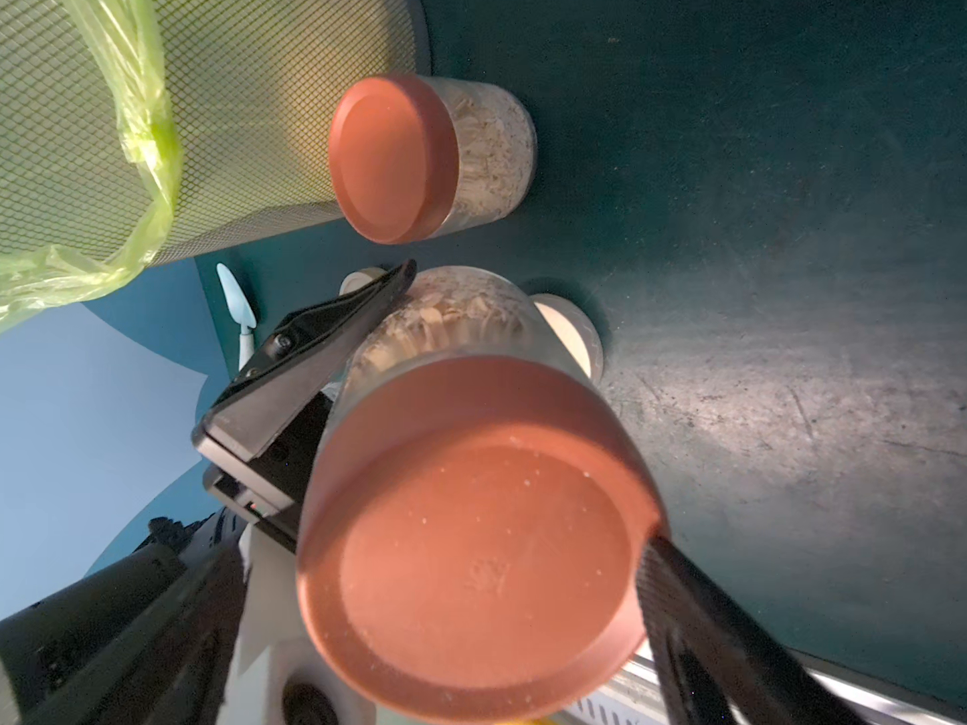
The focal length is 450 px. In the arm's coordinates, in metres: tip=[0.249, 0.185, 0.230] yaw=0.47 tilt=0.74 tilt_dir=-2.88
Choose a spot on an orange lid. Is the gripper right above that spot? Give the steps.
Orange lid: pixel (477, 547)
Going straight down, the gripper lands at: (436, 569)
Offset right in the image ~ 0.007 m
Offset up in the image ~ 0.007 m
Image right, in the arm's axes = (cos(yaw), sin(yaw)) = (cos(0.47), sin(0.47)) = (0.892, 0.453)
Image up, in the arm's axes = (-sin(yaw), cos(yaw)) = (-0.453, 0.892)
Move = offset right * image right + offset up * image up = 0.007 * (0.892, 0.453) + 0.007 * (-0.453, 0.892) = (0.003, 0.009) m
New position = tip + move = (0.249, 0.185) + (0.003, 0.009) = (0.252, 0.194) m
Length of the move = sqrt(0.003**2 + 0.009**2) = 0.009 m
Lined up (within 0.02 m)? 0.009 < 0.02, so yes
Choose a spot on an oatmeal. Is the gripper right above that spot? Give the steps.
Oatmeal: pixel (444, 316)
Going straight down, the gripper lands at: (436, 569)
Offset right in the image ~ -0.029 m
Offset up in the image ~ 0.037 m
Image right, in the arm's axes = (cos(yaw), sin(yaw)) = (cos(0.47), sin(0.47)) = (0.892, 0.453)
Image up, in the arm's axes = (-sin(yaw), cos(yaw)) = (-0.453, 0.892)
Move = offset right * image right + offset up * image up = -0.029 * (0.892, 0.453) + 0.037 * (-0.453, 0.892) = (-0.043, 0.020) m
New position = tip + move = (0.249, 0.185) + (-0.043, 0.020) = (0.206, 0.205) m
Length of the move = sqrt((-0.043)**2 + 0.020**2) = 0.047 m
Lined up (within 0.02 m)? 0.047 >= 0.02, so no
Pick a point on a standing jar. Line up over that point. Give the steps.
Standing jar: pixel (484, 152)
Going straight down, the gripper lands at: (436, 569)
Offset right in the image ~ -0.104 m, ignoring height (the point only appears right of the landing spot because of the viewpoint)
Offset up in the image ~ 0.078 m
Image right, in the arm's axes = (cos(yaw), sin(yaw)) = (cos(0.47), sin(0.47)) = (0.892, 0.453)
Image up, in the arm's axes = (-sin(yaw), cos(yaw)) = (-0.453, 0.892)
Move = offset right * image right + offset up * image up = -0.104 * (0.892, 0.453) + 0.078 * (-0.453, 0.892) = (-0.128, 0.022) m
New position = tip + move = (0.249, 0.185) + (-0.128, 0.022) = (0.121, 0.207) m
Length of the move = sqrt((-0.128)**2 + 0.022**2) = 0.130 m
Lined up already (within 0.02 m)? 0.130 >= 0.02, so no
